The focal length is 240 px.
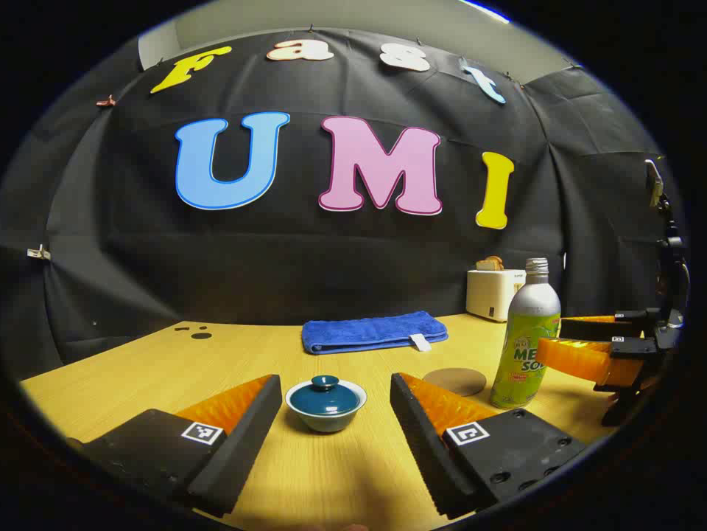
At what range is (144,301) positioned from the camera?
1.571 feet

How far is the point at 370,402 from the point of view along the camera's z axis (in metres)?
0.24

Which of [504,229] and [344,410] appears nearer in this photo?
[344,410]

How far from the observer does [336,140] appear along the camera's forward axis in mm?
551

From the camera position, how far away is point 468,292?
68.0 centimetres

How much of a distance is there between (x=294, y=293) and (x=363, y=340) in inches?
9.82

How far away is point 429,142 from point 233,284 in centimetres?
72.6

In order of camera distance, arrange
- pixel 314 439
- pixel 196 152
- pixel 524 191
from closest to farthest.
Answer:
1. pixel 314 439
2. pixel 196 152
3. pixel 524 191

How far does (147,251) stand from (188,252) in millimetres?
142

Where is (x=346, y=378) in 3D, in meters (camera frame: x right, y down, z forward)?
(-0.008, 0.186, 0.306)

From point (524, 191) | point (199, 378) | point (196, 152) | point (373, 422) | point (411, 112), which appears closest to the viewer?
point (373, 422)

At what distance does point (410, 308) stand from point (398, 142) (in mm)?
544

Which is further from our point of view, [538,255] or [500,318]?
[538,255]

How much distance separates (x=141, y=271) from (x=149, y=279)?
39mm

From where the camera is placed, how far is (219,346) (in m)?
0.40

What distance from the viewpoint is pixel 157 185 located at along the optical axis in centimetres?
44.7

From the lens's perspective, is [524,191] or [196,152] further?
[524,191]

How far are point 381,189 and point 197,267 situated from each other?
544 mm

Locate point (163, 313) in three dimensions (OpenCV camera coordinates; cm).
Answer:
(-55.9, 15.9, 51.7)

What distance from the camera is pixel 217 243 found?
53.0cm

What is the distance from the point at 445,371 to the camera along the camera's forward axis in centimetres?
30.6

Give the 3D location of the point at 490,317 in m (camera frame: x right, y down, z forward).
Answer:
(0.395, 0.163, 0.576)

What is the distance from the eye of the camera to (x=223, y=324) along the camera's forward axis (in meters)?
0.57
